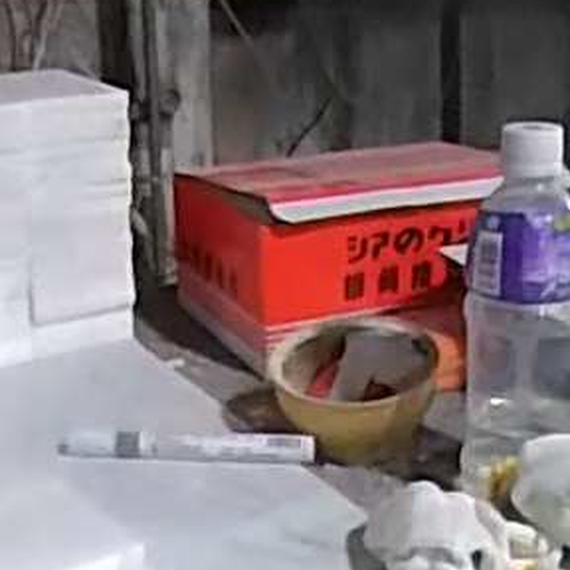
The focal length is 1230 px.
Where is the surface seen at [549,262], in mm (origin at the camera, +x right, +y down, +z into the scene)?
(128, -11, 596)

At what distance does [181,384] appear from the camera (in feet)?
2.763

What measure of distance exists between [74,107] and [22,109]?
0.046 m

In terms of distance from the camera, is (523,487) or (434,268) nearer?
(523,487)

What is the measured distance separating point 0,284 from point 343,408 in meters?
0.299

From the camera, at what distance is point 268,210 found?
0.820 meters

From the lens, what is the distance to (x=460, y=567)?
1.799 ft

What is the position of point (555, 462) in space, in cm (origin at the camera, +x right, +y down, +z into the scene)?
(12.5, 8.2, 56.8)

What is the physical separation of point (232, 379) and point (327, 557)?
10.30 inches

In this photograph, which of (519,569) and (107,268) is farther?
(107,268)

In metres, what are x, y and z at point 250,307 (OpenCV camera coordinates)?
(-0.024, 0.016, 0.854)

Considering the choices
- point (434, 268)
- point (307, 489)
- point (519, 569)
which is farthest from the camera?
point (434, 268)

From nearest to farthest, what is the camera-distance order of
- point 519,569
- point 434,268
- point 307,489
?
point 519,569
point 307,489
point 434,268

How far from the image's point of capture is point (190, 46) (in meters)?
2.745

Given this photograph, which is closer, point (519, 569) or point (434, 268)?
point (519, 569)

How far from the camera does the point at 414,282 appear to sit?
0.865 m

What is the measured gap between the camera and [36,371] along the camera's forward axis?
87.4 centimetres

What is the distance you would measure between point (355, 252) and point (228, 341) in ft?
0.430

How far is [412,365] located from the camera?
73.2 cm

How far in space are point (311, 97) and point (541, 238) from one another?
227.3 centimetres

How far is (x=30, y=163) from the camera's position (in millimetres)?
843

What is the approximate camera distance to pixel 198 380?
2.773 feet

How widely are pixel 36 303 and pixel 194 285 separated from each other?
0.134 metres
